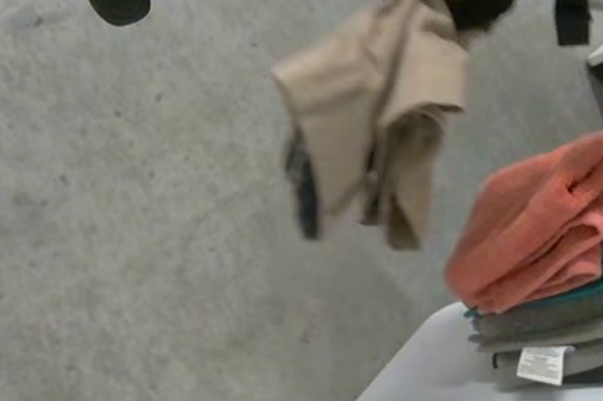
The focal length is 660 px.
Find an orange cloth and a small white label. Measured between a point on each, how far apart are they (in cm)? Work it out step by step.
Orange cloth: pixel (542, 216), depth ≈ 56.0 cm
Small white label: pixel (538, 361), depth ≈ 59.3 cm
Gap in the image plane ≈ 13.4 cm
Depth gap = 59.3 - 56.0 = 3.3 cm
Distance = √(gap in the image plane² + depth gap²) = √(13.4² + 3.3²) = 13.8 cm
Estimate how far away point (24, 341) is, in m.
0.584
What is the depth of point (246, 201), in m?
0.809
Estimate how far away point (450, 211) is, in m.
1.105
